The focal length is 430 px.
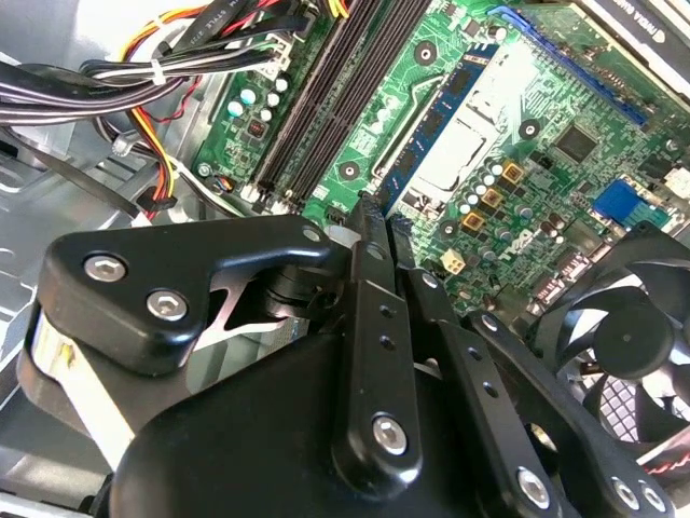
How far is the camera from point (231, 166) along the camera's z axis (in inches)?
9.85

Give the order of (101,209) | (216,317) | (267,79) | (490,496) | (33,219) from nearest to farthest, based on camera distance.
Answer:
(490,496)
(216,317)
(33,219)
(101,209)
(267,79)

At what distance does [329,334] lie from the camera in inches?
3.51

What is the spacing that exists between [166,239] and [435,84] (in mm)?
188

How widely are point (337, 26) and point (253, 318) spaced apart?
0.163 meters

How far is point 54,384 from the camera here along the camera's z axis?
78 mm

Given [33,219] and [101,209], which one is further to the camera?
[101,209]

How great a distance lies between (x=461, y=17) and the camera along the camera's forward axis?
212 millimetres

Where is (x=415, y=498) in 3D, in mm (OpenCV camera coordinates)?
(11, 36, 63)

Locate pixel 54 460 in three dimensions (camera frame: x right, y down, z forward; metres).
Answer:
(-0.128, 0.091, 0.188)

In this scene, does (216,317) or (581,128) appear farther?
(581,128)

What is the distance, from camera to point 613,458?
8.5 centimetres

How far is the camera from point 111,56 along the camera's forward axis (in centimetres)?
23.6

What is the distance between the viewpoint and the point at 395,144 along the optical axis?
0.242 meters

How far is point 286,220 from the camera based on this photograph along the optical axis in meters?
0.114

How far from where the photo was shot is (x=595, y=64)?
0.624ft

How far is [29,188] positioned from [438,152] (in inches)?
7.72

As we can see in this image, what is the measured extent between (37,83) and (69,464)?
0.161 m

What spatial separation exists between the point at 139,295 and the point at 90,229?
123mm

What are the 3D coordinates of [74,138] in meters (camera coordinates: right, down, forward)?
(-0.128, -0.057, 0.203)

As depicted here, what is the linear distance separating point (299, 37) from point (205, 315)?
178mm

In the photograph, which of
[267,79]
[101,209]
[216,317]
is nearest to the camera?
[216,317]

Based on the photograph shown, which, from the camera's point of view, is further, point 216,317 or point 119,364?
point 216,317
